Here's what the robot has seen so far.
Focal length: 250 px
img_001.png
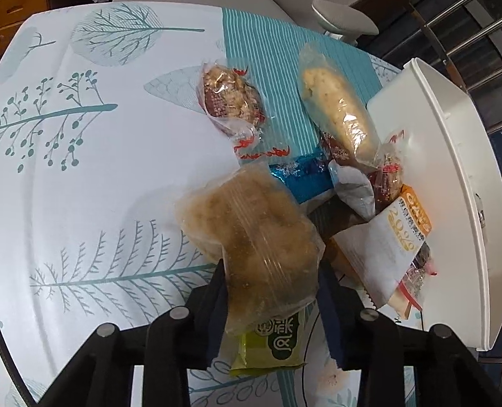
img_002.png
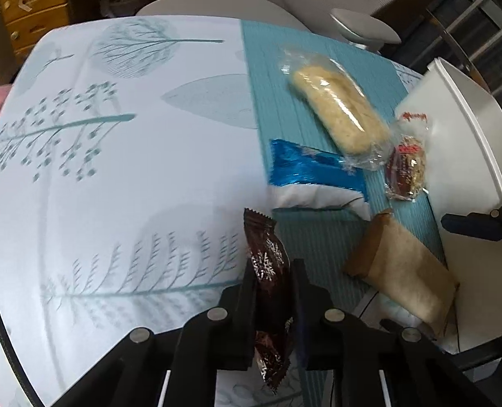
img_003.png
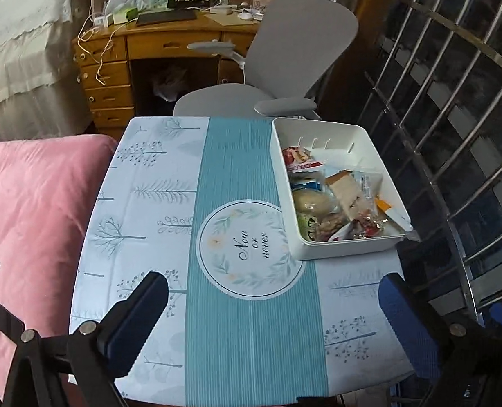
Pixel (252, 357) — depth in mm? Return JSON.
{"result_mm": 351}

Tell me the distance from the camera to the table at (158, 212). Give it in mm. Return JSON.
{"result_mm": 484}

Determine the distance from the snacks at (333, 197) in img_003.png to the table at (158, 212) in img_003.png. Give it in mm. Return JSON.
{"result_mm": 351}

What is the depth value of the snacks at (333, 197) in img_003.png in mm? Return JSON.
{"result_mm": 474}

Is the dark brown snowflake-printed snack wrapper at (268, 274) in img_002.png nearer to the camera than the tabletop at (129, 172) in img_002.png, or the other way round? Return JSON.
{"result": "dark brown snowflake-printed snack wrapper"}

